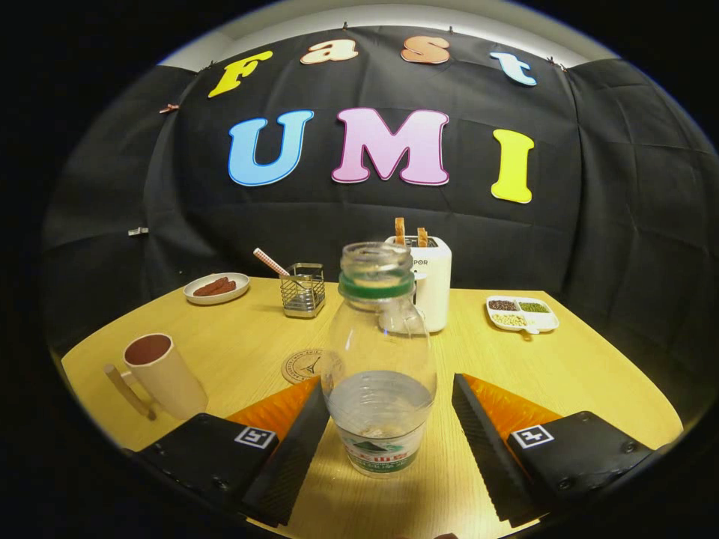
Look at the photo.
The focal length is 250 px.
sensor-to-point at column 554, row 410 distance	17 cm
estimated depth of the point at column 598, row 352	25 cm
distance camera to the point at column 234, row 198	74 cm
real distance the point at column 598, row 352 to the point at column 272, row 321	63 cm
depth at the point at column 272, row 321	47 cm
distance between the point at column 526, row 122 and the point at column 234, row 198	105 cm
